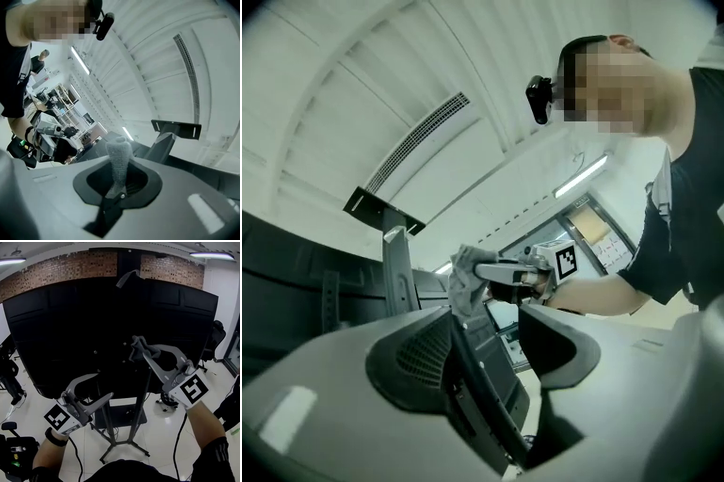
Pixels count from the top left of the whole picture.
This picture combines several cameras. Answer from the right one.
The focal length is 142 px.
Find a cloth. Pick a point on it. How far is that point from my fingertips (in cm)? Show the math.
Where the fingertips would meet: pixel (494, 304), depth ~ 11.0 cm
Cloth: pixel (464, 283), depth ~ 21.4 cm
Forward = object depth - fingertip depth = 21.4 - 11.0 = 10.4 cm
Right of the fingertips ~ -3.9 cm
Down from the fingertips ~ 1.6 cm
Total distance = sqrt(forward**2 + right**2 + down**2) = sqrt(10.4**2 + (-3.9)**2 + 1.6**2) = 11.2 cm
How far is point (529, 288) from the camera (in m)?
0.247
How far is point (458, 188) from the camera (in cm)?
139.2
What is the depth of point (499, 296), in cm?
26.7
